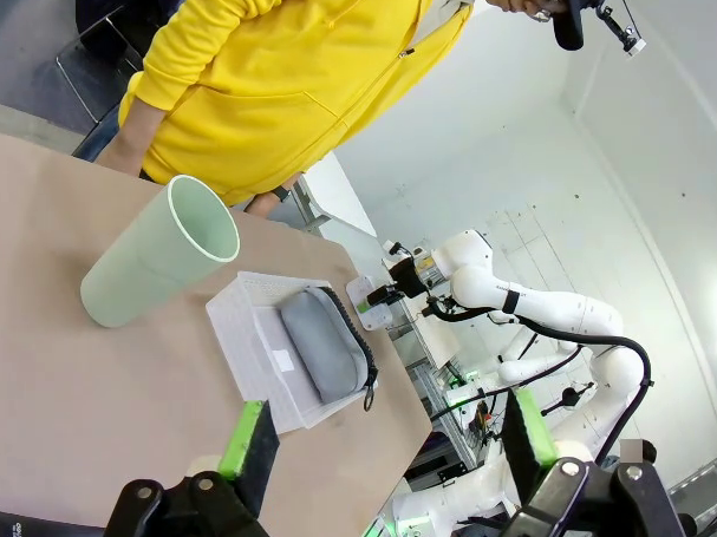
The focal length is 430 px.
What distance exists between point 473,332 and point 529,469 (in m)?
3.323

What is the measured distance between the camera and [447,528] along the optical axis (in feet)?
2.961

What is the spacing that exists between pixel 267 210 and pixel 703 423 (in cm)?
350.0

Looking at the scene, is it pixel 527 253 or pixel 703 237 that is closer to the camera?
pixel 703 237

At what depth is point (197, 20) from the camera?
499 millimetres

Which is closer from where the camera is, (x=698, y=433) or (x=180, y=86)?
(x=180, y=86)

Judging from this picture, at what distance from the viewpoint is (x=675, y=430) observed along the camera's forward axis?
98.64 inches

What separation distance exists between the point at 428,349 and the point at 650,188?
195.9 cm

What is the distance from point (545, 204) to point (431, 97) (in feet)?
4.203

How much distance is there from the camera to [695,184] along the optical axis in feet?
6.149

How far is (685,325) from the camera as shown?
2548mm

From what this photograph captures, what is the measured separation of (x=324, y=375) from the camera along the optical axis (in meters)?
0.678

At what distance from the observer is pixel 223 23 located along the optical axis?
51.3 cm

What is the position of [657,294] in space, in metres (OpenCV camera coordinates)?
(2.252, 0.188, 2.677)

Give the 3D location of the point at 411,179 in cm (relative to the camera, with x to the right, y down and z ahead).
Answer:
(45.6, -76.1, 361.1)

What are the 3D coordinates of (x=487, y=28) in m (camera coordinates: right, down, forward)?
(0.730, -1.363, 2.097)

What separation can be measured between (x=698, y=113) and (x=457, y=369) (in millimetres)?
1982

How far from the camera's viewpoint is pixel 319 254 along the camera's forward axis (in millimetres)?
1045

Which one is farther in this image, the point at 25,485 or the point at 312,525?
the point at 312,525

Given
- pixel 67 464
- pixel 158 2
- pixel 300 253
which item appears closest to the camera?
pixel 67 464

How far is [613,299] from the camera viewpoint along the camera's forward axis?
111.80 inches

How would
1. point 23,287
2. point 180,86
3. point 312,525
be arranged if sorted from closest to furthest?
point 23,287
point 312,525
point 180,86

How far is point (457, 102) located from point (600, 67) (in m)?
1.019
